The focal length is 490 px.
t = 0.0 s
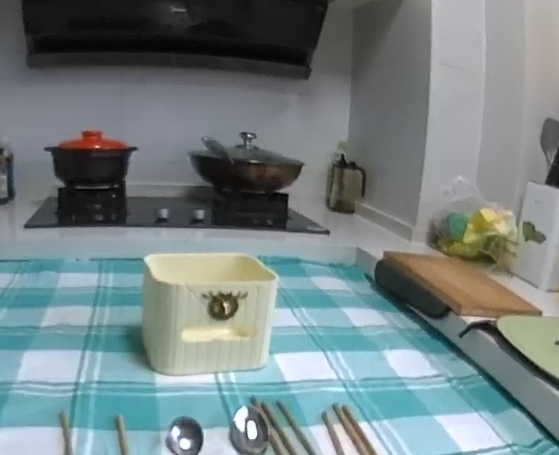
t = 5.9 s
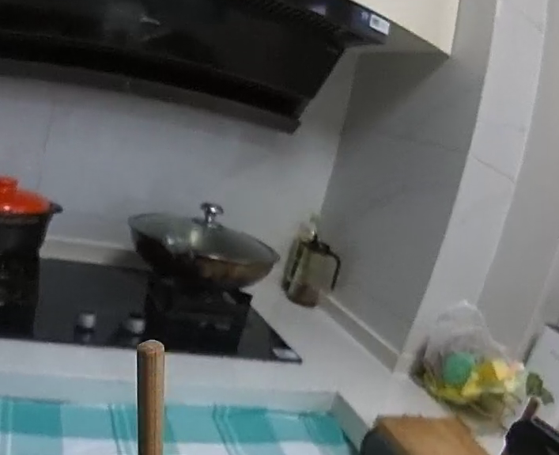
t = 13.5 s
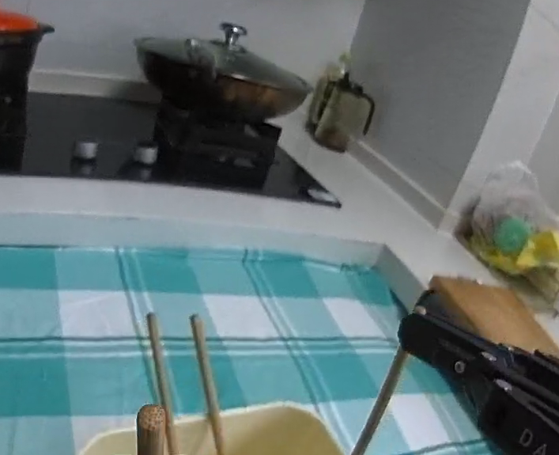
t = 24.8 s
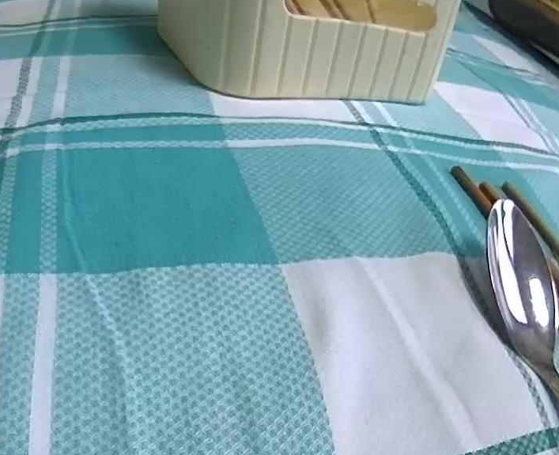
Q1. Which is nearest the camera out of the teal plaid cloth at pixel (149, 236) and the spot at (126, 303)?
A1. spot at (126, 303)

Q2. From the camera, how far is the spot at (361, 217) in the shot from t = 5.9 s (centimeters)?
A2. 126.2

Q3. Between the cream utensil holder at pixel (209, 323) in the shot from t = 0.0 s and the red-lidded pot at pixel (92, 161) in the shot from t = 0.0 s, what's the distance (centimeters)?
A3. 75.2

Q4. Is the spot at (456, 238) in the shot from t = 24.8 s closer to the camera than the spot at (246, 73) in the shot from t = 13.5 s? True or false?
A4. True.

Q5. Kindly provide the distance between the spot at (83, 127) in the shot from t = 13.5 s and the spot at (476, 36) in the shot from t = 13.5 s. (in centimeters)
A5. 76.8

